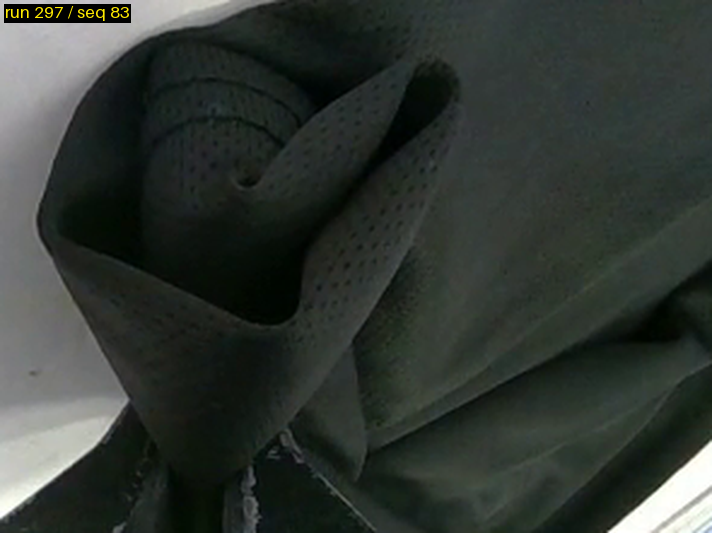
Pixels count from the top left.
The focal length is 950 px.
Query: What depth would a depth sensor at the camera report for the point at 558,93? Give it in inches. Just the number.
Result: 5.8
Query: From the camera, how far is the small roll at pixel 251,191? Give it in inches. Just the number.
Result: 4.2
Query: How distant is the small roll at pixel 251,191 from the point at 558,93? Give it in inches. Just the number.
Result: 2.4
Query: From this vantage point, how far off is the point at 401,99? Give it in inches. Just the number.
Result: 4.7
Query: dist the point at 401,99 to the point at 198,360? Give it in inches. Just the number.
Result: 1.6
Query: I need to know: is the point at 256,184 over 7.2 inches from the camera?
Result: no
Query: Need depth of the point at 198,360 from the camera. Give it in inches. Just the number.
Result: 4.1
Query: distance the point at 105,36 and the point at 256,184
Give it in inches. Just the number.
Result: 0.9
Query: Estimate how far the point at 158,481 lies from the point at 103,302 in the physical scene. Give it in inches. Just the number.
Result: 0.8
